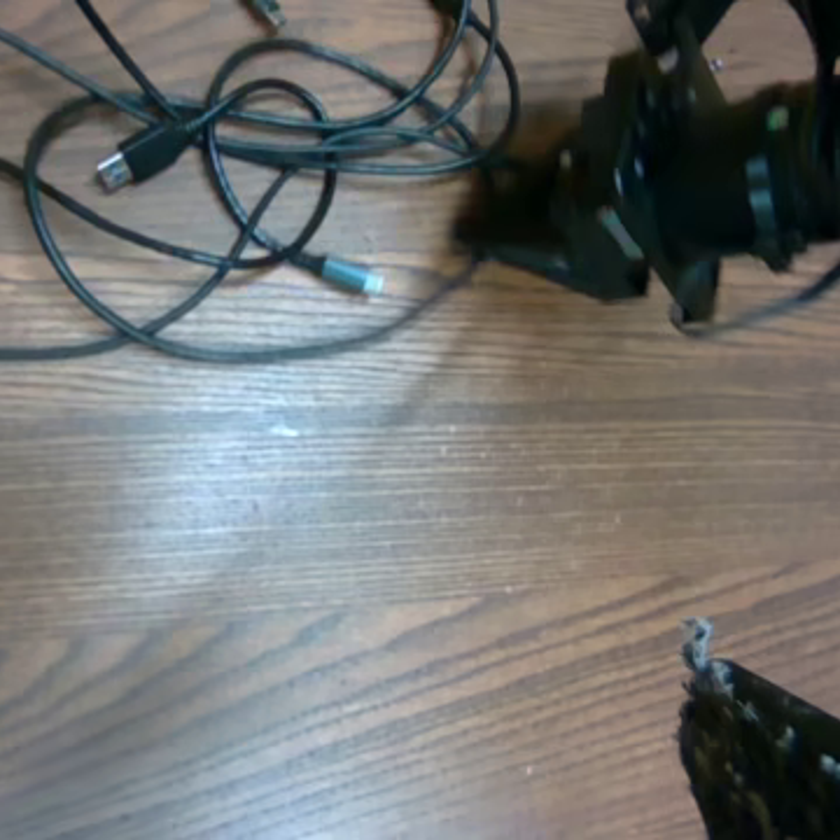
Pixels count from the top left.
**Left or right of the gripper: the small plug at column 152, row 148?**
left

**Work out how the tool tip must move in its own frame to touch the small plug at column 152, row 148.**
left by 76 millimetres, up by 33 millimetres, forward by 282 millimetres

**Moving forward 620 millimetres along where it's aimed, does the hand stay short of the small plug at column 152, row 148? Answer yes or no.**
no

